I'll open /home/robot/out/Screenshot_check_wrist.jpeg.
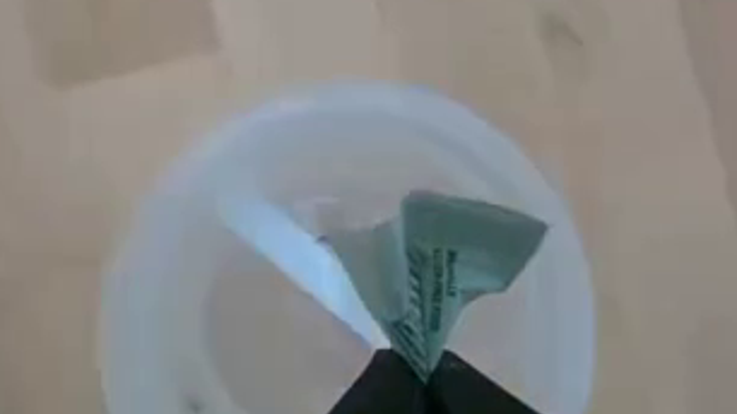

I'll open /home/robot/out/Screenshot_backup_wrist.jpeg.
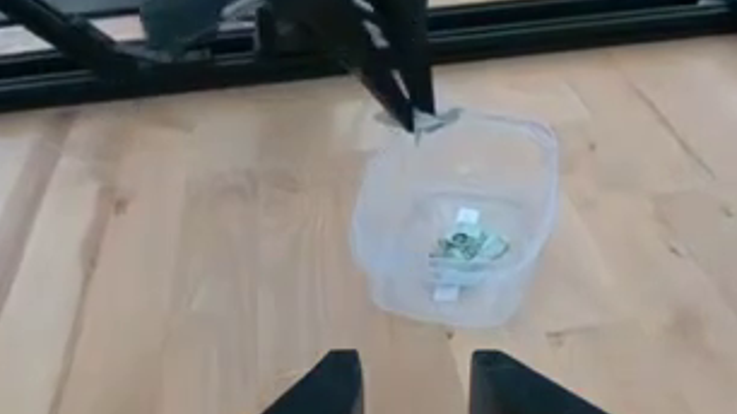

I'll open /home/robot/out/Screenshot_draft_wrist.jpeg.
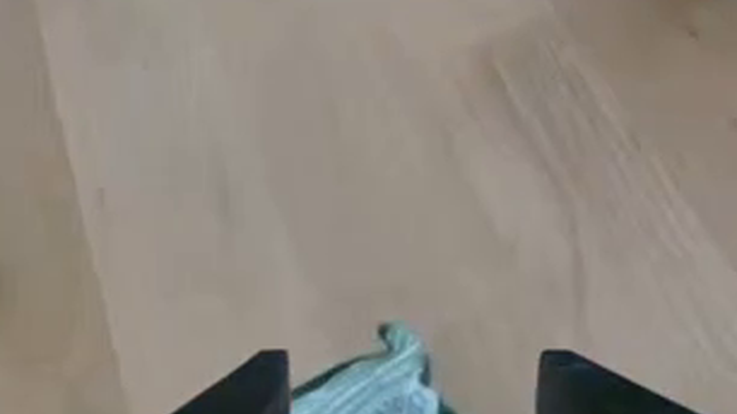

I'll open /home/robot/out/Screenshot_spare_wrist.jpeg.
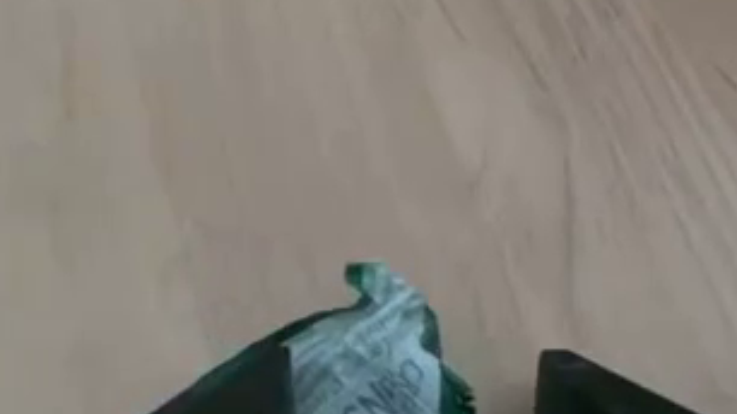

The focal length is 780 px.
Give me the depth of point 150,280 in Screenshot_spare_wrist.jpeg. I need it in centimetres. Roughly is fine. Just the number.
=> 12
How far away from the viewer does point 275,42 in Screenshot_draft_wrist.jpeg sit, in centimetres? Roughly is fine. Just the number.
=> 22
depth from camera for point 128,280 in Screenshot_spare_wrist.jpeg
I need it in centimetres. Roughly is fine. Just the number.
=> 11
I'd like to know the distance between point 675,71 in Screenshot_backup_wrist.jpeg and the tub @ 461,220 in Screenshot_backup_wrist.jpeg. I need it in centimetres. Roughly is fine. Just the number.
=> 25
